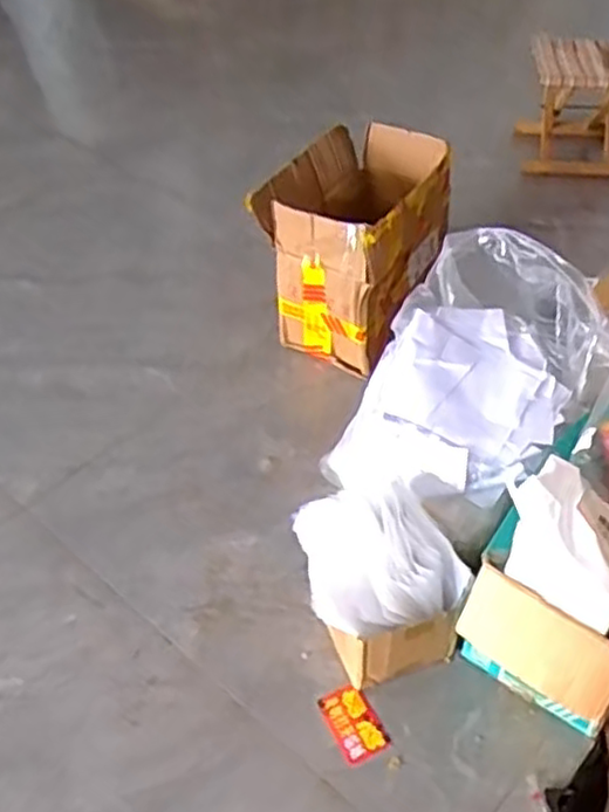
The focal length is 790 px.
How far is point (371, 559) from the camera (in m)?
0.91
